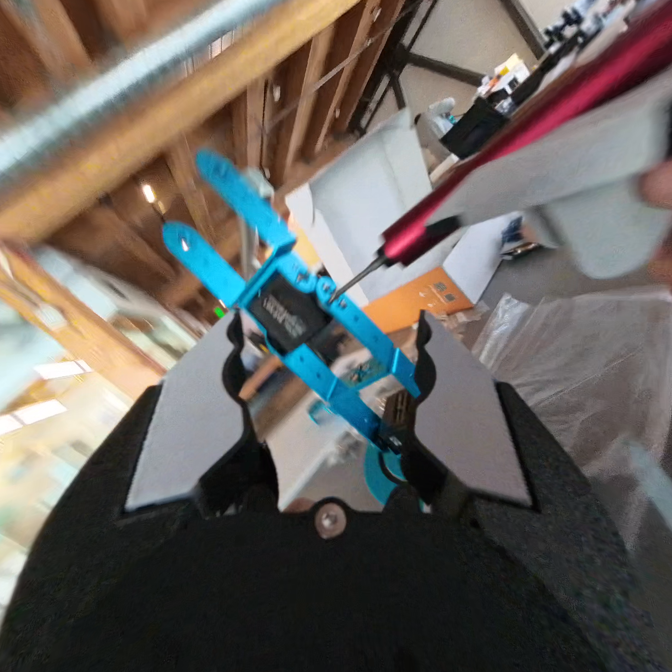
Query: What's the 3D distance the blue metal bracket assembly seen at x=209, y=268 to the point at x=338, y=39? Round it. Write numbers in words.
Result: Six hundred sixty-three centimetres.
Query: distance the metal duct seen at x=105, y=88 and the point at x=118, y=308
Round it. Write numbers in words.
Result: Two hundred forty-eight centimetres.
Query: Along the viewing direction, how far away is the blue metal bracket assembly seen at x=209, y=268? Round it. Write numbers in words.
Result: Eighteen centimetres.
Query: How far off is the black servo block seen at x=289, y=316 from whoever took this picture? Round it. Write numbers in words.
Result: Sixteen centimetres.
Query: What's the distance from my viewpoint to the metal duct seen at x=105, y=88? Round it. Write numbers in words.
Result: One hundred ninety-five centimetres.
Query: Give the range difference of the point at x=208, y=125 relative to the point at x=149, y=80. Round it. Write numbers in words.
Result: One hundred ninety-two centimetres.
